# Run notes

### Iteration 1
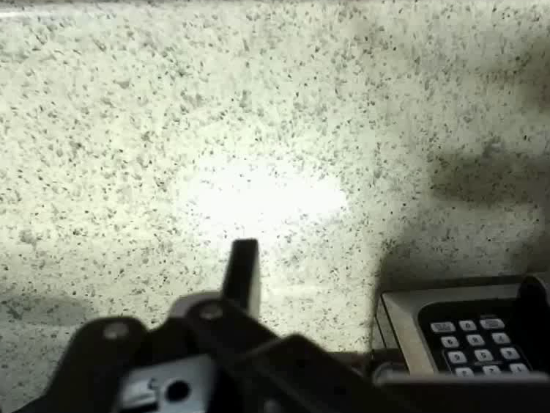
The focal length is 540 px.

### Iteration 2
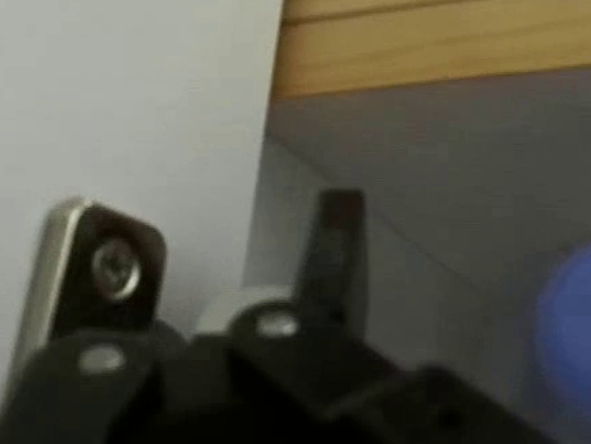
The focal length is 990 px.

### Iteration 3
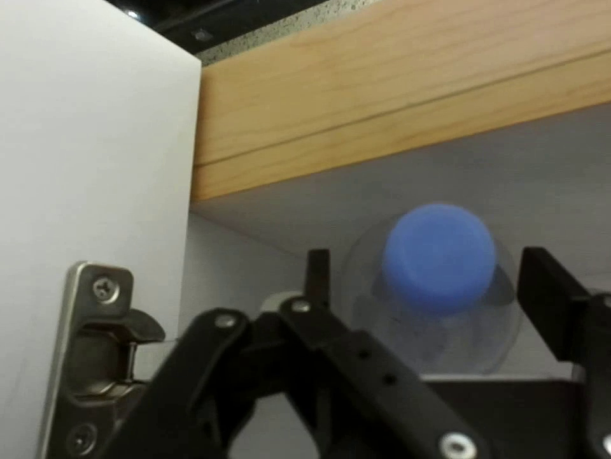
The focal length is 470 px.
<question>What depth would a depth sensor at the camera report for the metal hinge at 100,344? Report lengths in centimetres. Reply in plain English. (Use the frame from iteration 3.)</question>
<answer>Its depth is about 16.3 centimetres.</answer>
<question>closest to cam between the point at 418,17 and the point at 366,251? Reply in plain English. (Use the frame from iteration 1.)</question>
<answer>Going with the point at 418,17.</answer>
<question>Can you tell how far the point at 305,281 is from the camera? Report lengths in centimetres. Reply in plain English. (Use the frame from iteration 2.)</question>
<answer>Looks like 13.1 centimetres.</answer>
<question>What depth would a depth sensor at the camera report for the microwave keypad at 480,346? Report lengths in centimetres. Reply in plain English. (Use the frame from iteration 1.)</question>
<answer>Maybe 36.3 centimetres.</answer>
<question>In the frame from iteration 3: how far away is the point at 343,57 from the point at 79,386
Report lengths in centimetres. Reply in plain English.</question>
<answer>Approximately 14.7 centimetres.</answer>
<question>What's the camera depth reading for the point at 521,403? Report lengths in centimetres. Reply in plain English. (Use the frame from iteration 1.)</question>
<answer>It's roughly 8.8 centimetres from the lens.</answer>
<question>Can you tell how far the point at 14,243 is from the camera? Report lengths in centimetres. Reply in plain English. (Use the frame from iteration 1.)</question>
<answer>Looks like 40.7 centimetres.</answer>
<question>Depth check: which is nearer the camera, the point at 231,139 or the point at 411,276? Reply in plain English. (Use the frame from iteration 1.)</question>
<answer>The point at 231,139.</answer>
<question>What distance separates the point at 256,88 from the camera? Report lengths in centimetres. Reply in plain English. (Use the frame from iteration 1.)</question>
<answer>That's 36.9 centimetres.</answer>
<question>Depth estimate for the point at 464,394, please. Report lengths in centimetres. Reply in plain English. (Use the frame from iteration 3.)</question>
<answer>Maybe 8.9 centimetres.</answer>
